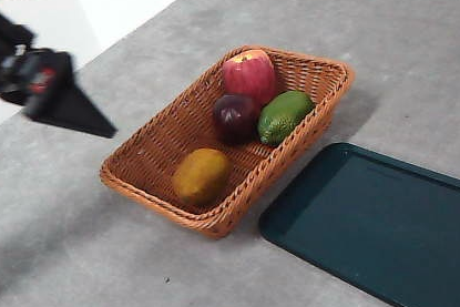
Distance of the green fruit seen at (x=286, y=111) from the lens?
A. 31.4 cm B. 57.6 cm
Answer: B
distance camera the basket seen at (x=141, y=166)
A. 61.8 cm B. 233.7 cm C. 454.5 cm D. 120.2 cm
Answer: A
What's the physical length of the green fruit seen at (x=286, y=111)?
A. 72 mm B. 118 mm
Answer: A
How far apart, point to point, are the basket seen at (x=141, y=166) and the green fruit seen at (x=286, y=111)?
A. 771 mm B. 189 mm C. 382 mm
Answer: B
